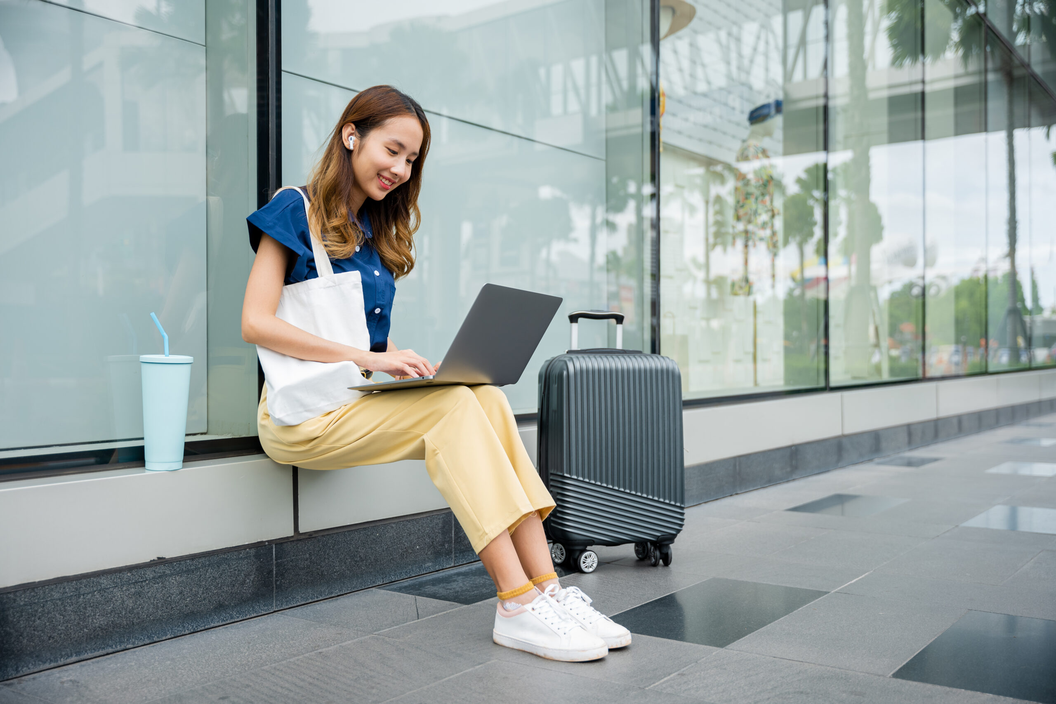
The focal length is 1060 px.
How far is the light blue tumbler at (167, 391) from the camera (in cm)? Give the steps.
Edges: (160, 322), (145, 467)
Real size: about 28.5 cm
Size in pixels = sqrt((160 - 145)^2 + (467 - 322)^2) = 146 px
Distance from the camera = focal length * real size / size in pixels = 1060 * 28.5 / 146 = 206.9 cm
